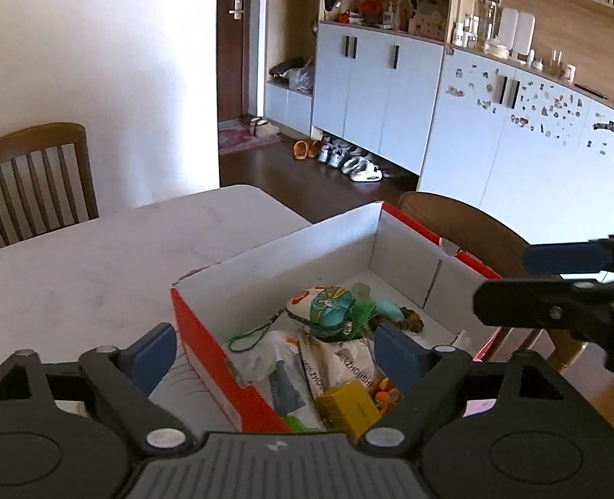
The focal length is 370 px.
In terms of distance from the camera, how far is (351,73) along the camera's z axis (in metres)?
2.164

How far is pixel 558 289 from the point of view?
4.55 inches

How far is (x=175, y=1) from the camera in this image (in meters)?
0.956

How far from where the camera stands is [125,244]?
0.498 m

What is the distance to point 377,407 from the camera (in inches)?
12.16

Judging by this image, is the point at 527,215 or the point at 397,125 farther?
the point at 397,125

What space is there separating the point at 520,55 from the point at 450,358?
212.4 centimetres

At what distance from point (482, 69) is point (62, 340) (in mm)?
1912

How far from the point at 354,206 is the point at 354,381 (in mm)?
1891

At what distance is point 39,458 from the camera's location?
0.044 meters

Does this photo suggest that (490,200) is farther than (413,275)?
Yes

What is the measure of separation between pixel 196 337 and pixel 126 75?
105.9 cm

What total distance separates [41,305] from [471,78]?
191.5cm

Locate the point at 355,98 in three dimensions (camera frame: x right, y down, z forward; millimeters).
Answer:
(323, -954, 2232)

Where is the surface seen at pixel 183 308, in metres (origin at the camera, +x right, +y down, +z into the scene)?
(-0.101, 0.049, 0.292)

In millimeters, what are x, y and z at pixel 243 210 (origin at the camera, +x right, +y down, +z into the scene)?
(-103, -63, 600)

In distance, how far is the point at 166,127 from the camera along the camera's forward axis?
1.193 m

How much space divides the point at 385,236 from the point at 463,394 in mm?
380

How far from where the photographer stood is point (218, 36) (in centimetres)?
255.9

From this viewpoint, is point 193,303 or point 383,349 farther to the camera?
point 193,303

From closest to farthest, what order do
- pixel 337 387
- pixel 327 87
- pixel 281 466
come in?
1. pixel 281 466
2. pixel 337 387
3. pixel 327 87

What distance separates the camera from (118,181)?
1.174m

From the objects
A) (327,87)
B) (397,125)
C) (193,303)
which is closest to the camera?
(193,303)
